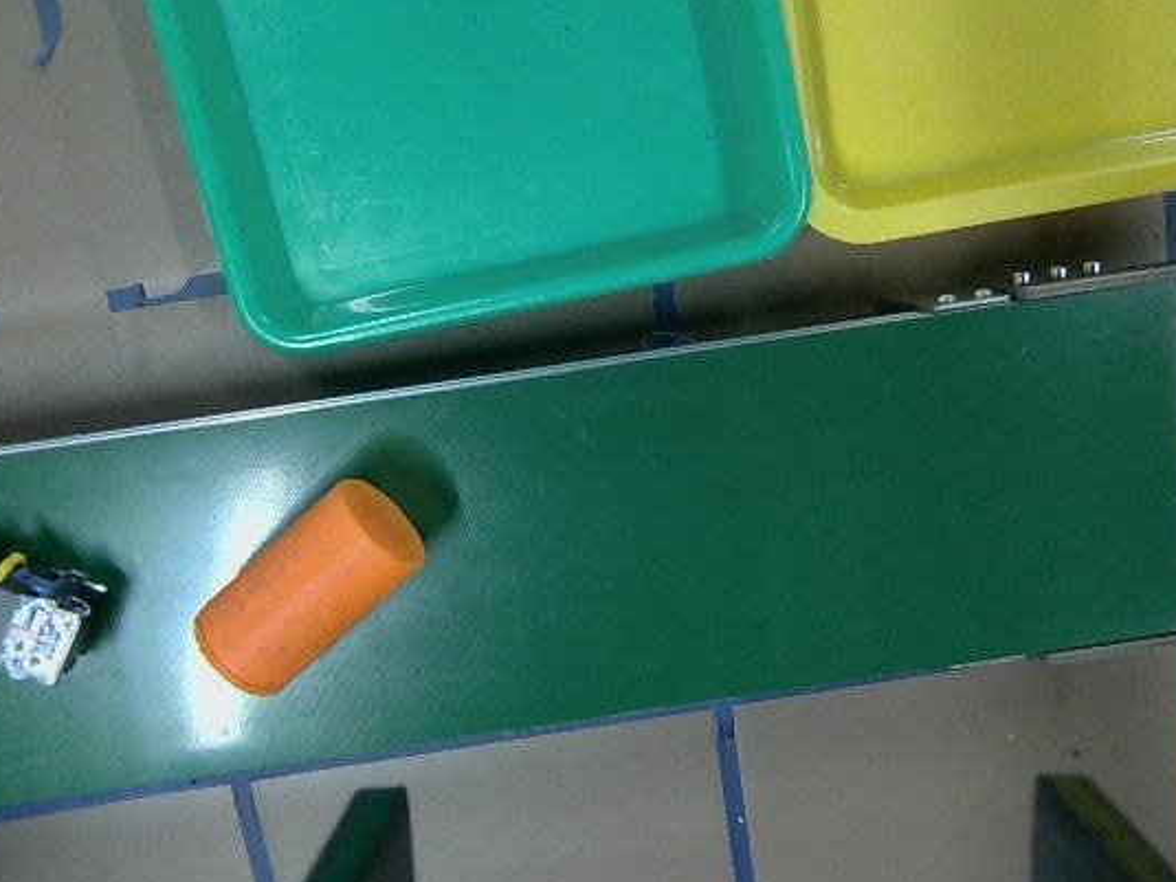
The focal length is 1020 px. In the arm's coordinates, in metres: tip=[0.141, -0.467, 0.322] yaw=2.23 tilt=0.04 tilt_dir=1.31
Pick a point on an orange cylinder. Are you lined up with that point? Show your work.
Orange cylinder: at (354, 546)
Spot straight below the gripper: (656, 490)
Offset right in the image ≈ -0.115 m
Offset up in the image ≈ -0.012 m
Image right, in the arm's axes = (cos(yaw), sin(yaw)) = (cos(2.23), sin(2.23)) = (-0.612, 0.790)
Image up, in the arm's axes = (-sin(yaw), cos(yaw)) = (-0.790, -0.612)
Move = offset right × image right + offset up × image up = -0.115 × (-0.612, 0.790) + (-0.012) × (-0.790, -0.612) = (0.080, -0.084) m
Target = tip + move = (0.141, -0.467) + (0.080, -0.084) = (0.221, -0.551) m
Length of the move = √(0.080² + (-0.084)²) = 0.116 m
Lined up (within 0.02 m)? 0.116 ≥ 0.02, so no
